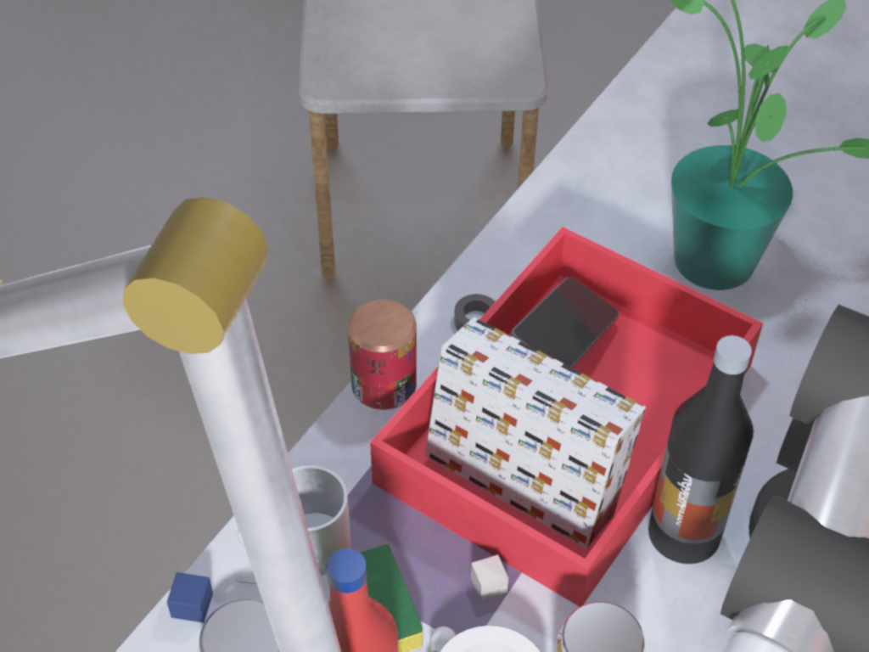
[INFO] measured depth of pixel [416, 413]: 147 centimeters
[INFO] the can at [383, 354] depth estimate: 146 centimeters
[INFO] distance from camera to pixel [103, 370]: 260 centimeters
[INFO] lens-to-bottle at [703, 461] distance: 128 centimeters
[INFO] the box at [531, 430] camera distance: 137 centimeters
[INFO] camera-nearest of pixel [839, 611] and pixel [614, 466]: Pixel [839, 611]
